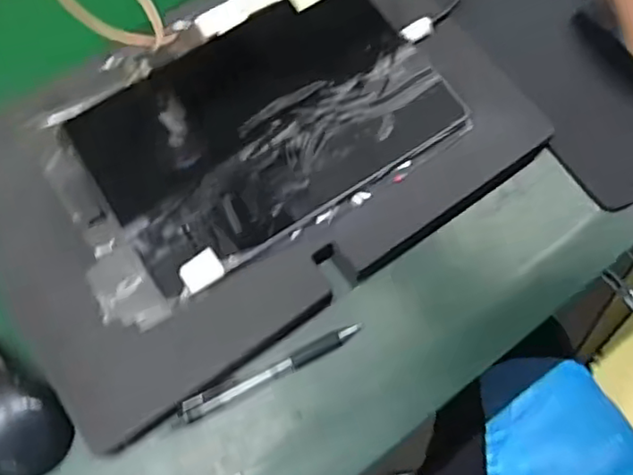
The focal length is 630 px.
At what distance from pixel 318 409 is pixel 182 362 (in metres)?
0.10

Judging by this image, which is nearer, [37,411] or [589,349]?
[37,411]

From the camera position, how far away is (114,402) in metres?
0.41

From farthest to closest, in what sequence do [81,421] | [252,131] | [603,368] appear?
[603,368] → [252,131] → [81,421]

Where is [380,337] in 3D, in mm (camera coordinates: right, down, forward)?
(45, 71, 448)

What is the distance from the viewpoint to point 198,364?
1.396 ft

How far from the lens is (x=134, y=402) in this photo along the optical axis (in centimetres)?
41.6

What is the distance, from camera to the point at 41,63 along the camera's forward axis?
737 millimetres

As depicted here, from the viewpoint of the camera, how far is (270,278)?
1.419 ft

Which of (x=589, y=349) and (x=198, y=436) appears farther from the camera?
(x=589, y=349)

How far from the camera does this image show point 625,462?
583 mm

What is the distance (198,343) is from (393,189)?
17.3 cm

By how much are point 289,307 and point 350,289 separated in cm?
4.7

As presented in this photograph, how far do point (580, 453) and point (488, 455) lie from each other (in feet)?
0.29

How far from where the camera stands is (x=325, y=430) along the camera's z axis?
0.42 metres

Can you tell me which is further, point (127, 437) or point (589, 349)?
point (589, 349)

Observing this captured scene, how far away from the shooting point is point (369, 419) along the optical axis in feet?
1.40

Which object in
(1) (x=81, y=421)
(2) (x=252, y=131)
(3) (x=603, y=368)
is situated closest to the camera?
(1) (x=81, y=421)

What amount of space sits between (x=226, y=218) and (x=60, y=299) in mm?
124

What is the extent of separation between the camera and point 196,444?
16.53 inches

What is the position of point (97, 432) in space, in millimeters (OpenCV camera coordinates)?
(-139, 124, 409)

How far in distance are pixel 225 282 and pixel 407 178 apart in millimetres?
148

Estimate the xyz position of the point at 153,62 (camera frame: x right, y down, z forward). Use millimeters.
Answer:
(-124, -133, 485)
